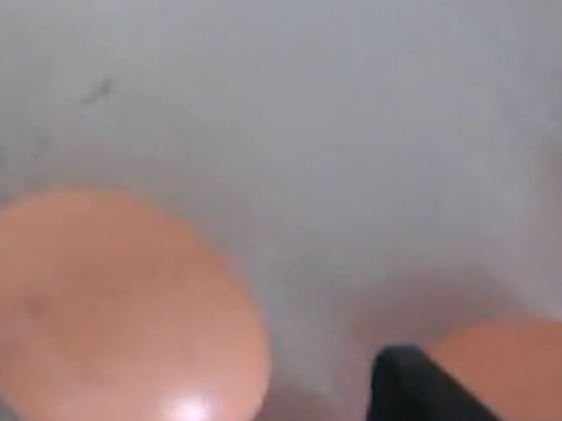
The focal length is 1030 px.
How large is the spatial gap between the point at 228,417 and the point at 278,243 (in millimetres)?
57

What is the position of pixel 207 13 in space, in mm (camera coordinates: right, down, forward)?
(-15, -40, 210)

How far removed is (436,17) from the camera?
221mm

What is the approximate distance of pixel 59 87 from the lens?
8.03 inches

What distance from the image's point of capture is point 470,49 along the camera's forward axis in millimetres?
224

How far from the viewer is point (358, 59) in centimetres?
21.8

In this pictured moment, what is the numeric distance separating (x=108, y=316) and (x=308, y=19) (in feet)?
0.28

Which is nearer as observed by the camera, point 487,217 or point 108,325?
point 108,325

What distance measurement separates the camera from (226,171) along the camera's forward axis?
0.702ft

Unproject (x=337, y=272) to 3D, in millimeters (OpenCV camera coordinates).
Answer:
(12, 13, 222)

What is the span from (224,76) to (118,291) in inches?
2.59

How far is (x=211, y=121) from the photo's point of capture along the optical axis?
0.696 feet

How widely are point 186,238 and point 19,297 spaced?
0.03 metres

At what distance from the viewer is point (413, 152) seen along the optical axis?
22.3 cm

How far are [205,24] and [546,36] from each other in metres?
0.07

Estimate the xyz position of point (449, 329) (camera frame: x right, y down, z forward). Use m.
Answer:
(0.035, 0.025, 0.229)

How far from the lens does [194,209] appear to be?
0.21 metres

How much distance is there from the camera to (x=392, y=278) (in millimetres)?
225

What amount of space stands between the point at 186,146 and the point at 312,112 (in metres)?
0.03

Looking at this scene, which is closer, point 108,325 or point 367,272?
point 108,325
